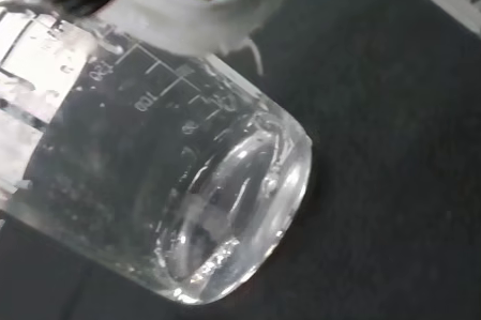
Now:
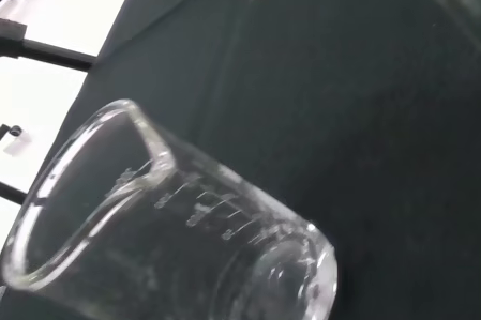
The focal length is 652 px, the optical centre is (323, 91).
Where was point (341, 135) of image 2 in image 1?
[342, 22]
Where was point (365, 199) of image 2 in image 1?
[358, 84]
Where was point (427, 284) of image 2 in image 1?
[417, 170]
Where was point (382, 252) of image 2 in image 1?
[369, 139]
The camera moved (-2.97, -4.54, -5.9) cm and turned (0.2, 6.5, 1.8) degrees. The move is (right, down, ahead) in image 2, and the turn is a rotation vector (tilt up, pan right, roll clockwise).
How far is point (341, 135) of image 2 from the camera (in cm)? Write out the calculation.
Same point in image 1: (342, 22)
Lens distortion: small
With the camera's turn undone = (342, 22) rotated by (-0.2, -6.5, -1.8) degrees = (266, 25)
Disparity in y = 25 - 135 = -110 px
Pixels from centre = 25 - 91 = -66 px
Depth = (focal length × move down - pixels from centre × move ahead) / disparity = (652 × (-4.54) - (-66) × (-5.9)) / (-110) = (-2960.08 - 389.4) / (-110) = -3349.48 / (-110) = 30.4 cm
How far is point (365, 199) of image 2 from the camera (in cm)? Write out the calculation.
Same point in image 1: (358, 84)
Lens distortion: small
With the camera's turn undone = (358, 84) rotated by (-0.2, -6.5, -1.8) degrees = (284, 86)
Disparity in y = 86 - 199 = -113 px
Pixels from centre = 86 - 91 = -5 px
Depth = (focal length × move down - pixels from centre × move ahead) / disparity = (652 × (-4.54) - (-5) × (-5.9)) / (-113) = (-2960.08 - 29.5) / (-113) = -2989.58 / (-113) = 26.5 cm
